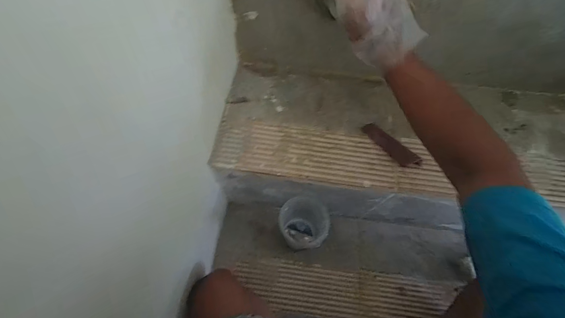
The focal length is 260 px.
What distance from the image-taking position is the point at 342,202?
0.61m

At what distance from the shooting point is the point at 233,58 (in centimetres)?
53.5

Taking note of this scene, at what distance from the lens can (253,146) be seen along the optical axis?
0.47 meters

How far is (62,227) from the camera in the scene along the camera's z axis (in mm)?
276

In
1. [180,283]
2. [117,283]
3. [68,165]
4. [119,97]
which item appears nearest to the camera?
[68,165]

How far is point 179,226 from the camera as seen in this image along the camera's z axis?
1.454 ft

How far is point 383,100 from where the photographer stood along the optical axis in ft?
1.66

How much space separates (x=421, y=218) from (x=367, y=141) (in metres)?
0.21

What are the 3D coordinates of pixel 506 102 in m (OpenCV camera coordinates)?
(0.453, -0.114, 0.529)

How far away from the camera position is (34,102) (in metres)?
0.28

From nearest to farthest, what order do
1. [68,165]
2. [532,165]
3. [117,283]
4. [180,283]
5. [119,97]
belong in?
[68,165] < [117,283] < [119,97] < [180,283] < [532,165]

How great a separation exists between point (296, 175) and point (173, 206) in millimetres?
214

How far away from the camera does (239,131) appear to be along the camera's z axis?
1.573 ft

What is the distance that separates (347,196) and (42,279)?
0.52 m

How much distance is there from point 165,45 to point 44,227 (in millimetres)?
322

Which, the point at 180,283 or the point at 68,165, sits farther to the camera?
the point at 180,283

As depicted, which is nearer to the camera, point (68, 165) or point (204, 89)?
point (68, 165)

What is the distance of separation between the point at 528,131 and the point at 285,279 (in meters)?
0.56

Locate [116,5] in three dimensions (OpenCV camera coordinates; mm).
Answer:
(-239, -221, 377)

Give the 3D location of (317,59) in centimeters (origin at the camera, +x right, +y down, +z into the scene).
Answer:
(6.9, -19.7, 51.9)

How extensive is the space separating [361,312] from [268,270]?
8.44 inches

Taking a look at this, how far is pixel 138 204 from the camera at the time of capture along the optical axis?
388 mm

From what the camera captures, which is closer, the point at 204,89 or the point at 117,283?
the point at 117,283
